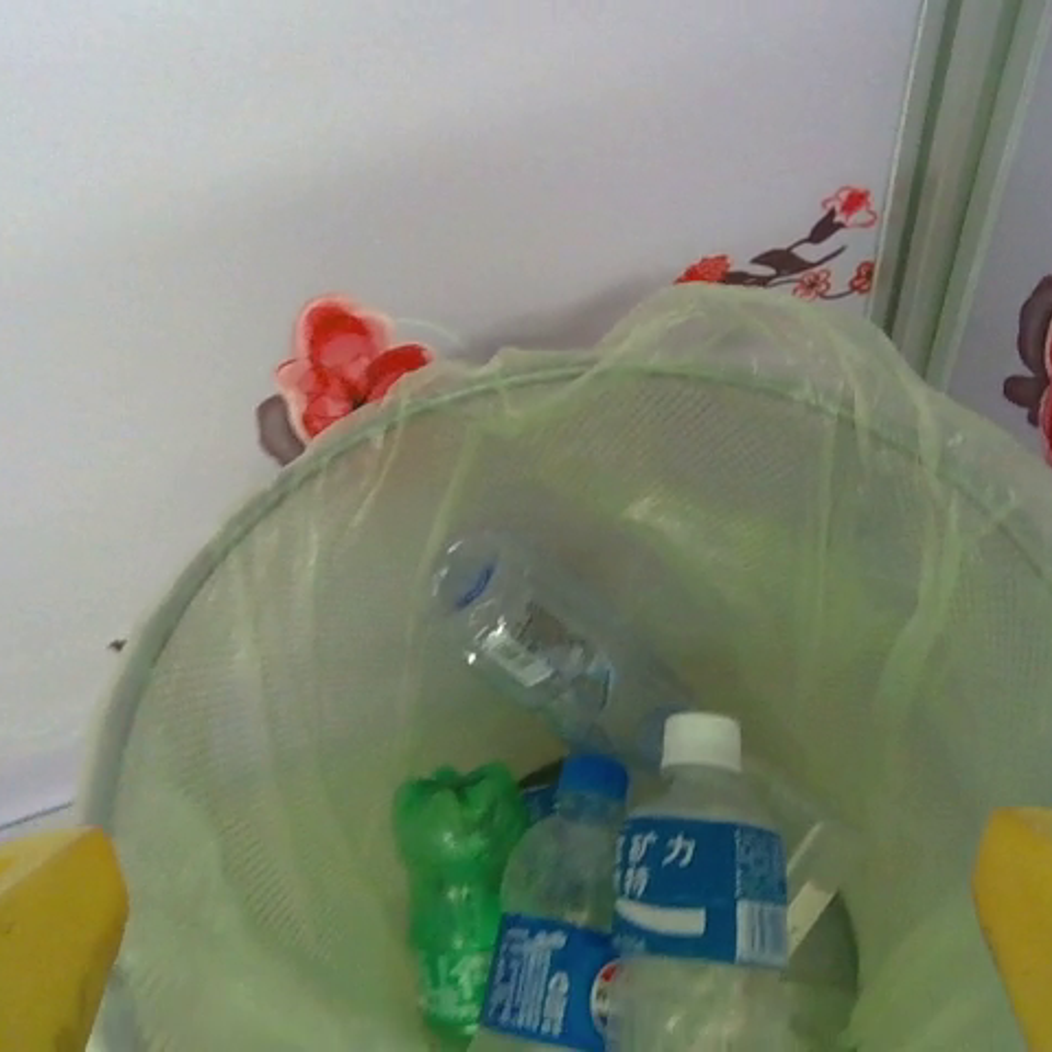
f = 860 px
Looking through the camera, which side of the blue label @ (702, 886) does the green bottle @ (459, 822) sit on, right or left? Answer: left
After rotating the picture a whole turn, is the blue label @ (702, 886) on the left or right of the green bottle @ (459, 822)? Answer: right
